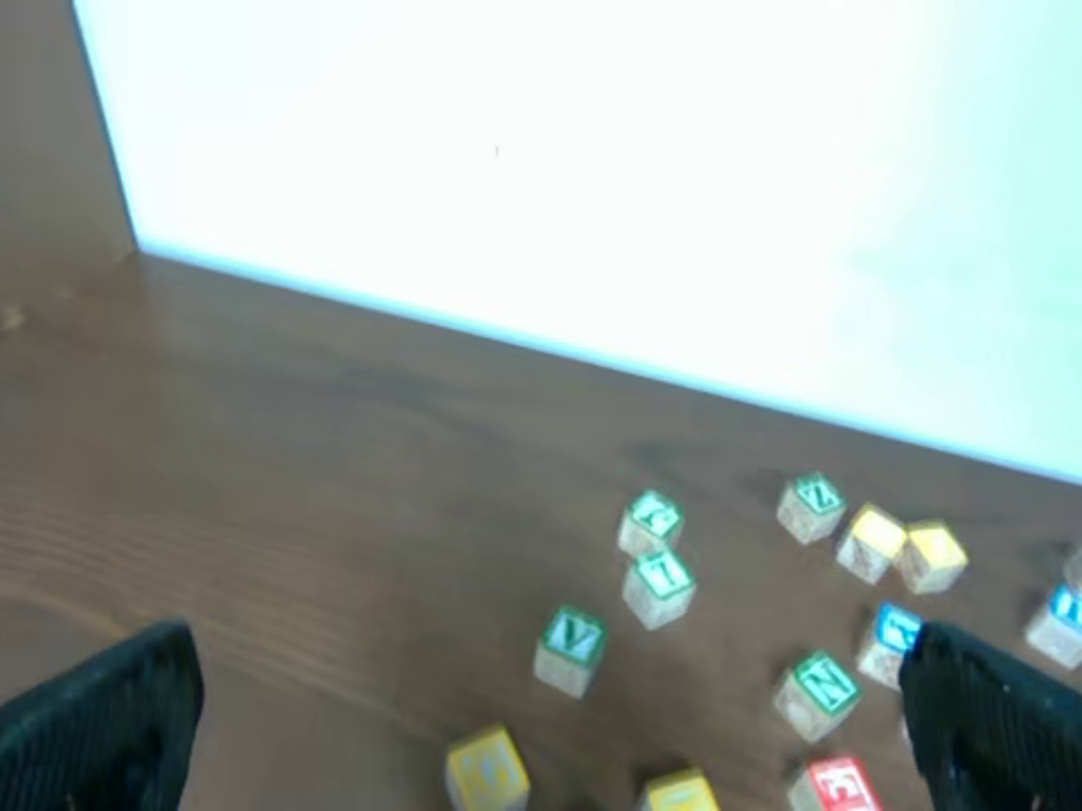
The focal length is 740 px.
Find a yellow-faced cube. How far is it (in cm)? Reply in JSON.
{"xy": [934, 555], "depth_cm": 47.5}
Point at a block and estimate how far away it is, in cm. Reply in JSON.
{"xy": [483, 751], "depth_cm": 34.5}
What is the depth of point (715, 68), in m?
0.480
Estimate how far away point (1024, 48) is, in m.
0.431
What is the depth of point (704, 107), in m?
0.495
